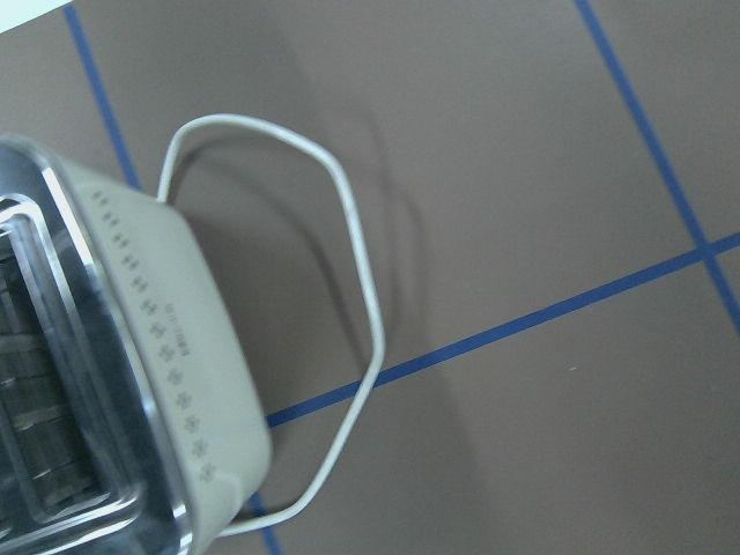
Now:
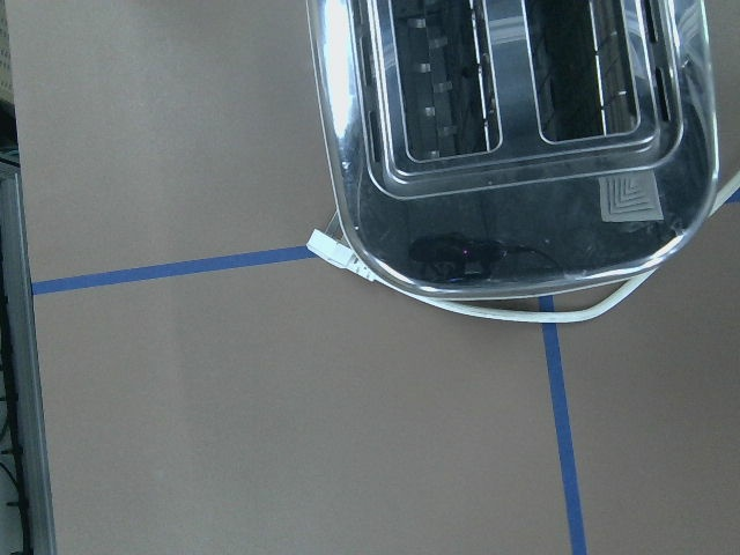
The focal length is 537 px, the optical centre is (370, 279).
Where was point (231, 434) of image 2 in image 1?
out of view
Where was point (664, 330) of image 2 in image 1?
[352, 512]
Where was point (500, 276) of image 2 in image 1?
out of view
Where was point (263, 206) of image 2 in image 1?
out of view
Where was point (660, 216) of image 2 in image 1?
out of view
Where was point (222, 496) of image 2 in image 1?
out of view
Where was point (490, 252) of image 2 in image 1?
out of view
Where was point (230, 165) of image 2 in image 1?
out of view
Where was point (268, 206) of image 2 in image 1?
out of view
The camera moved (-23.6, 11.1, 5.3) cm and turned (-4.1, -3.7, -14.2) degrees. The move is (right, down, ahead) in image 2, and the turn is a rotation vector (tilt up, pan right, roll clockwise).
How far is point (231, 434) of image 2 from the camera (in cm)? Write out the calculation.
Same point in image 1: out of view, so can't triangulate
Depth by eye ≈ 42.0 cm
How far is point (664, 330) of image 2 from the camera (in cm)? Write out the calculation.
Same point in image 1: (352, 512)
Lens distortion: small
Corrected for the turn = (352, 512) rotated by (4.1, 3.7, 14.2) degrees = (336, 460)
Shift in x = 336 - 664 = -328 px
Pixels from centre = 336 - 370 = -34 px
Depth = (focal length × move right - pixels from centre × move ahead) / shift = (537 × (-23.6) - (-34) × 5.3) / (-328) = (-12673.2 - (-180.2)) / (-328) = -12493 / (-328) = 38.1 cm
